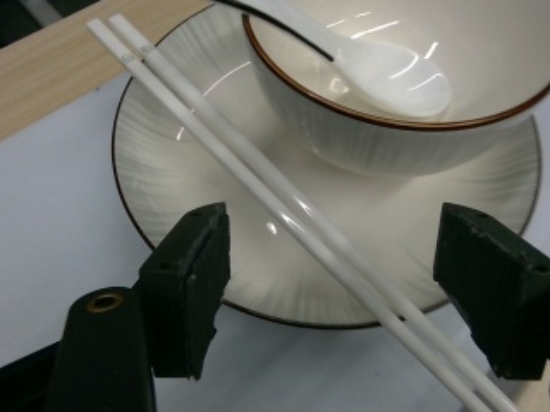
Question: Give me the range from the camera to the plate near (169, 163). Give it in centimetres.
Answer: 17.4cm

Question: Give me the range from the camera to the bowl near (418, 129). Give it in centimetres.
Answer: 10.6cm

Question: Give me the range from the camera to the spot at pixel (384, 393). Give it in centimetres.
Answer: 14.0cm

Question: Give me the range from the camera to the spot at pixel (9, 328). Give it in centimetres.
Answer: 15.9cm

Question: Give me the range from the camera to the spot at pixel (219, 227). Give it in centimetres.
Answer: 9.1cm

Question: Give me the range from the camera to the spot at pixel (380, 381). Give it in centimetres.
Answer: 14.2cm

